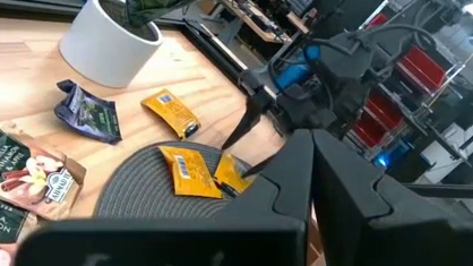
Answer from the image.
fingertip approach offset of the yellow sachet at pixel x=194, y=183: 23.9 centimetres
the white plant pot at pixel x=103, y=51 distance (gripper tips): 36.8 centimetres
sideways move to the yellow sachet at pixel x=194, y=183: 10.3 centimetres left
